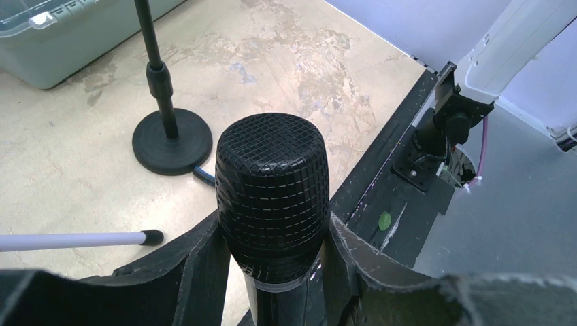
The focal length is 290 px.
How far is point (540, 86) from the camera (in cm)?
62.5
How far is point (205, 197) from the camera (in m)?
0.403
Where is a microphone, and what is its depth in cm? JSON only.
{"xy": [271, 176], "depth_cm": 8.7}
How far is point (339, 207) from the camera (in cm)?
44.5
